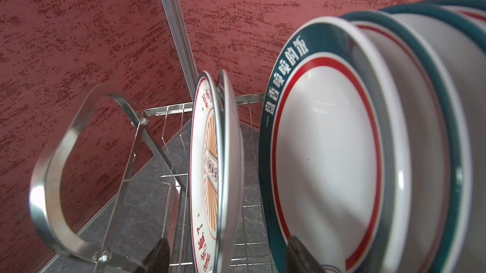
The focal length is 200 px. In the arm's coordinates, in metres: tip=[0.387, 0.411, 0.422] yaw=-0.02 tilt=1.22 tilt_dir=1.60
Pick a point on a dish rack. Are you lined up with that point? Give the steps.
Dish rack: pixel (44, 186)
Spot straight below the gripper: (223, 252)
Gap right in the picture ~ -0.124 m
Gap up in the picture ~ 0.043 m
Picture right, in the arm's axes = (cos(yaw), sin(yaw)) = (cos(-0.02), sin(-0.02)) = (1.000, -0.020)
Picture up, in the arm's axes = (-sin(yaw), cos(yaw)) = (0.020, 1.000)
Move = gap right * picture right + gap up * picture up = -0.124 * (1.000, -0.020) + 0.043 * (0.020, 1.000) = (-0.123, 0.045) m
Target = tip + move = (0.387, 0.411) + (-0.123, 0.045) = (0.264, 0.456) m
Length of the move = sqrt((-0.123)**2 + 0.045**2) = 0.131 m
Lined up (within 0.02 m)? 0.131 >= 0.02, so no
